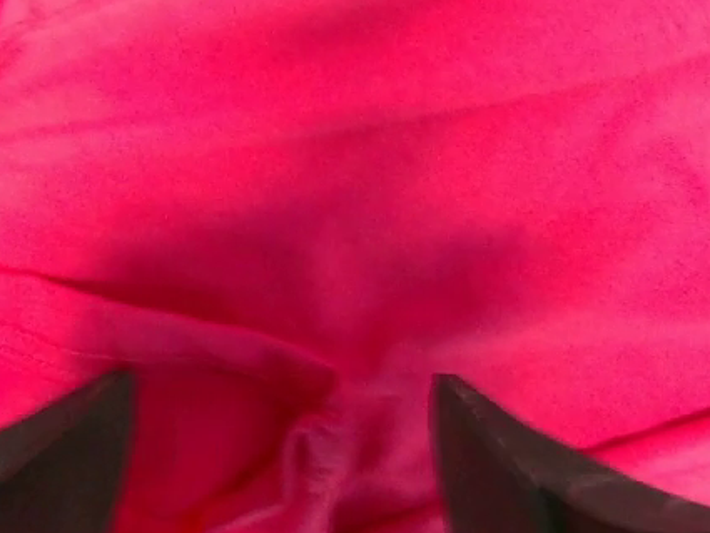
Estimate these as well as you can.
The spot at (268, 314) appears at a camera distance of 15 cm.
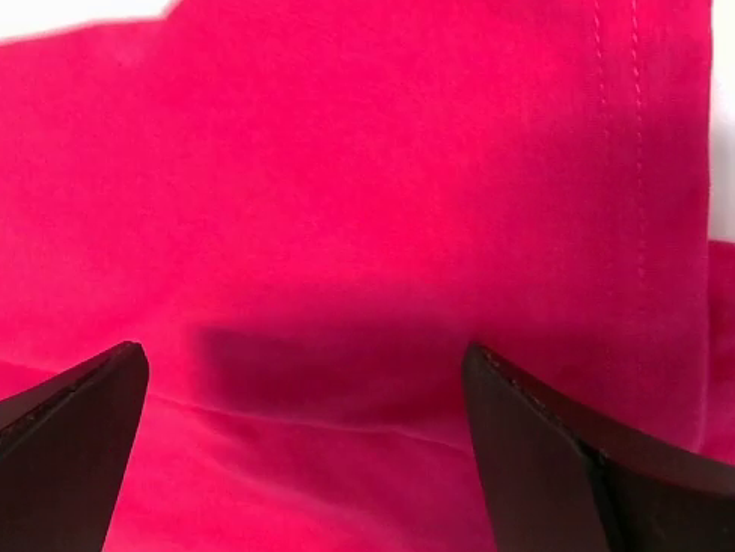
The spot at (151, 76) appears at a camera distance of 16 cm.
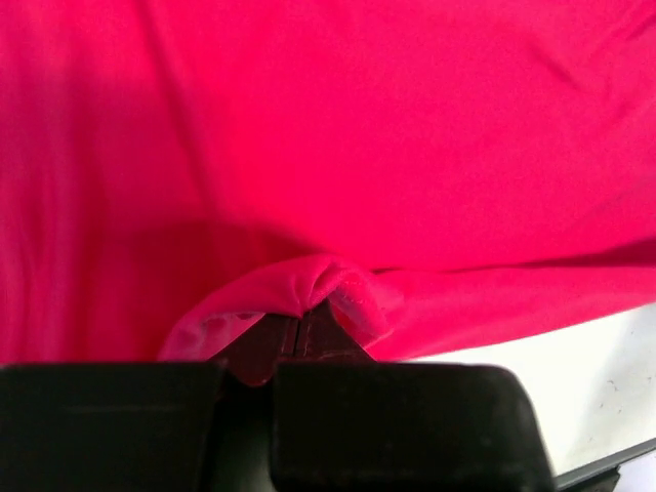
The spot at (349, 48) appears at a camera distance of 20 cm.
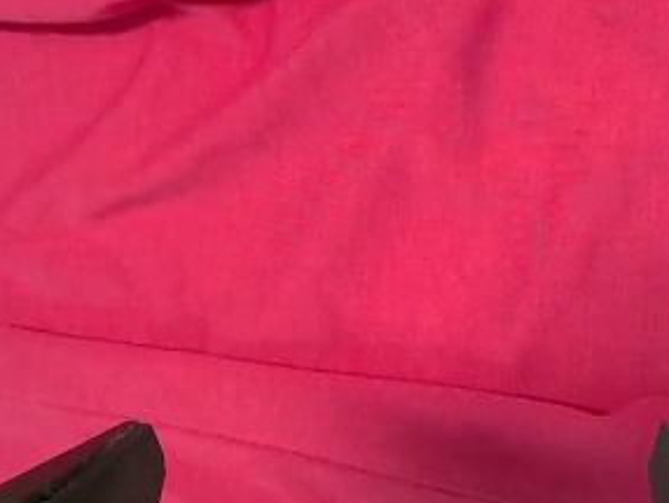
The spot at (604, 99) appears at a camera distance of 22 cm.
